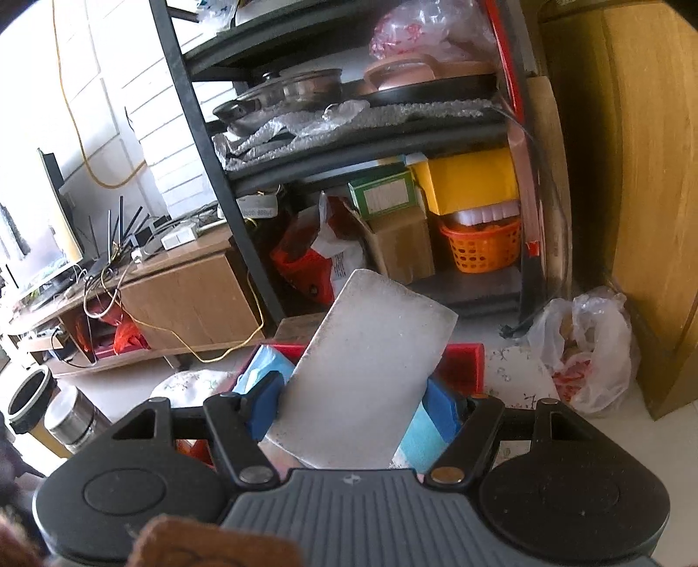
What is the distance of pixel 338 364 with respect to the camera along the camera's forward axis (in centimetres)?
12.8

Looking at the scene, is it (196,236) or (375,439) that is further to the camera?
(196,236)

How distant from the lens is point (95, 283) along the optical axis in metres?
0.737

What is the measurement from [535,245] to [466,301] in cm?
19.6

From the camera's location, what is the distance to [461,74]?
398 millimetres

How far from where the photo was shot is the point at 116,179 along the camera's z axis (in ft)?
2.972

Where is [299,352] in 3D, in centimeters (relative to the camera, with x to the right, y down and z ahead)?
(-6.4, 6.1, 39.5)

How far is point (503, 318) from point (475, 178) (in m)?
0.327

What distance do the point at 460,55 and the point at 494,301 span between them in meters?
0.503

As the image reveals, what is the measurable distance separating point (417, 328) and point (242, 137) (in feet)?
1.758

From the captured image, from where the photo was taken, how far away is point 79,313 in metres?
0.831

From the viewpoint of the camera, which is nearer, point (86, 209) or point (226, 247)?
point (226, 247)

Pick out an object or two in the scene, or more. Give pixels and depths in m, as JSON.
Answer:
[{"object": "orange basket", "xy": [481, 247], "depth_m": 0.686}, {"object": "dark shelf", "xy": [350, 149], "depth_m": 0.505}, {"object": "grey sponge block", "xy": [366, 374], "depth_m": 0.128}, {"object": "bin", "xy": [463, 363], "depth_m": 0.324}]

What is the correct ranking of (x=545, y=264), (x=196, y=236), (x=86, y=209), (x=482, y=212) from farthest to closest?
1. (x=86, y=209)
2. (x=196, y=236)
3. (x=482, y=212)
4. (x=545, y=264)

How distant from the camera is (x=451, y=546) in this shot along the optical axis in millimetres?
38

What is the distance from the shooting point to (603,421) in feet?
1.532

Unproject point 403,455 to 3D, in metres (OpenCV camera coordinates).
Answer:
(0.040, 0.118, 0.232)

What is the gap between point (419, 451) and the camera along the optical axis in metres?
0.229
